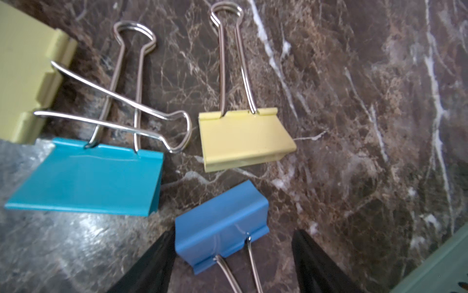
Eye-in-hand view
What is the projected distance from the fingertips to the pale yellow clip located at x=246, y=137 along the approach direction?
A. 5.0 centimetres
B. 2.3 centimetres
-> B
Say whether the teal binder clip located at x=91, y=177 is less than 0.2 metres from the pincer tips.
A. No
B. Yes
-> B
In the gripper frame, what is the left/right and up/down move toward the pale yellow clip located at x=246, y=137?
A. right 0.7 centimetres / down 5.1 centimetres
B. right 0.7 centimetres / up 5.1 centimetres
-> B
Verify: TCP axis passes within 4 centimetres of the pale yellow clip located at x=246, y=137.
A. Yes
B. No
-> B
